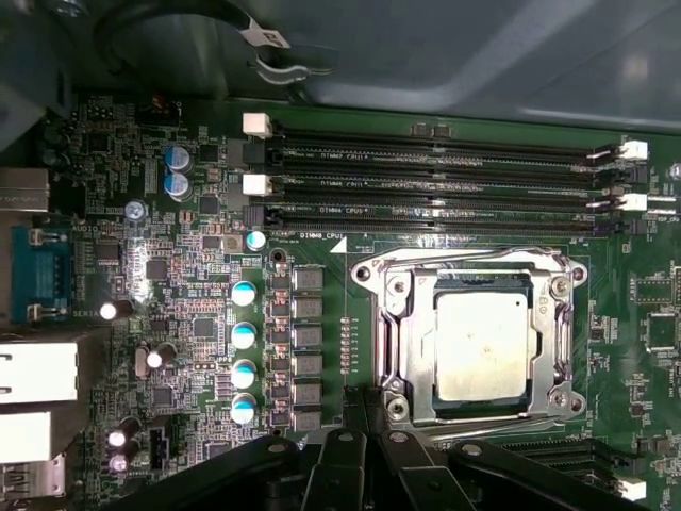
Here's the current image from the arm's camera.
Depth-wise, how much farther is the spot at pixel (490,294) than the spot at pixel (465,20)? 0.053 meters
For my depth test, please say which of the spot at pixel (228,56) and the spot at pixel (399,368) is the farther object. the spot at pixel (399,368)
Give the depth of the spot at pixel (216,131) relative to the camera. 0.156 meters
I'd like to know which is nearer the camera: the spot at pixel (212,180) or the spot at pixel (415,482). the spot at pixel (415,482)
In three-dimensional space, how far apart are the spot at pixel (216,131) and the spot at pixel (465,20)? 0.092 meters
